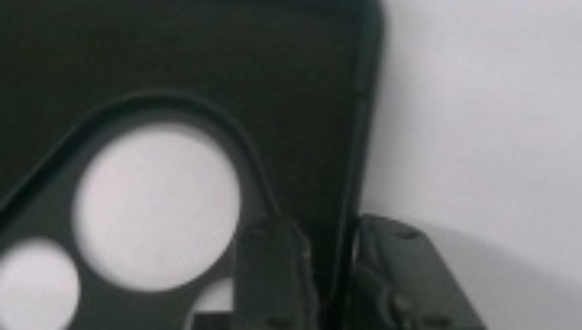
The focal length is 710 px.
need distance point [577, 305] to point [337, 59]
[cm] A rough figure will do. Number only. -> 5
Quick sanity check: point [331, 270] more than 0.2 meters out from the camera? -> No.
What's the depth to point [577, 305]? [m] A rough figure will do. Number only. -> 0.11
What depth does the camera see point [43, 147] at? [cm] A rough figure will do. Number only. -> 10
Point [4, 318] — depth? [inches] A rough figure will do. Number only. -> 4
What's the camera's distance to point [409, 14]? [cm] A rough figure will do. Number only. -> 13
